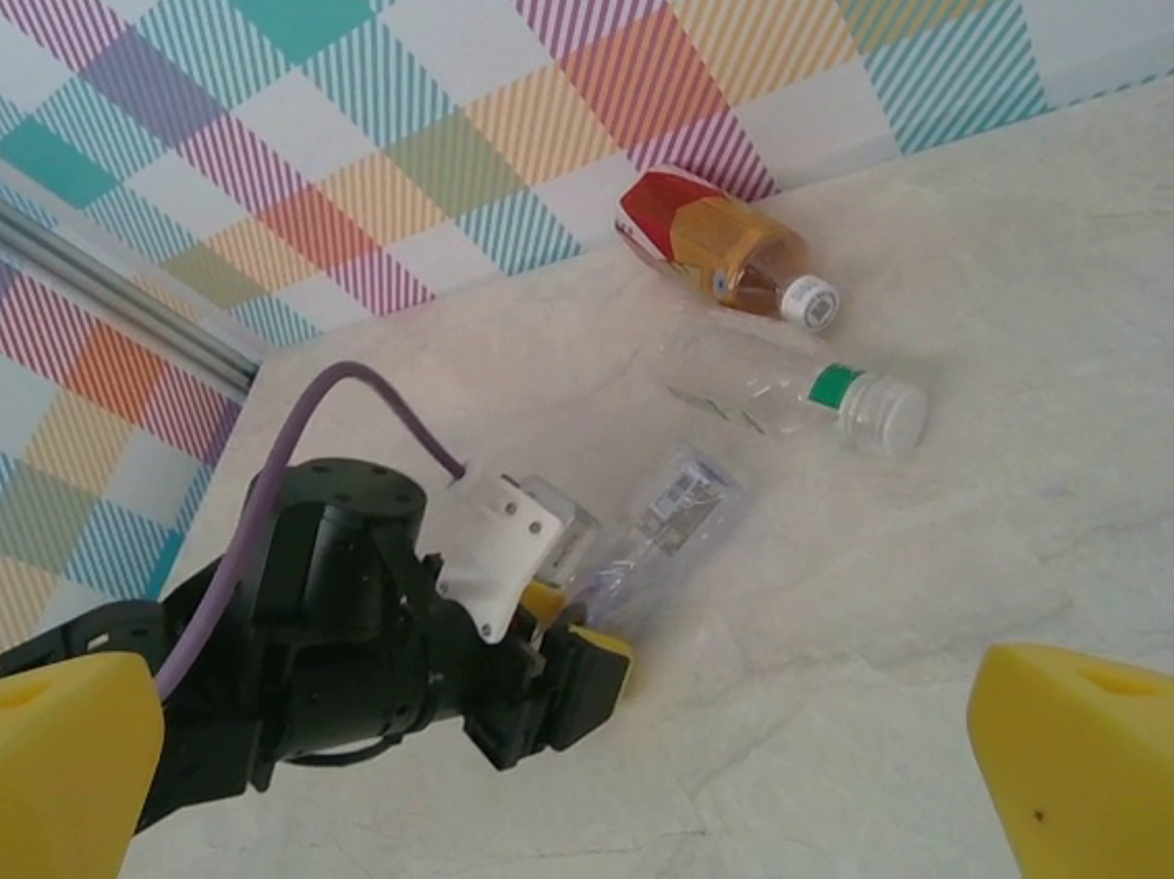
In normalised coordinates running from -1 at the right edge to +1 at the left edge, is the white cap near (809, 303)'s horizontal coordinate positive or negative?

Negative.

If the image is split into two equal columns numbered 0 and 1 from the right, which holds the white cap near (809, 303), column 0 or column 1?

Column 0.

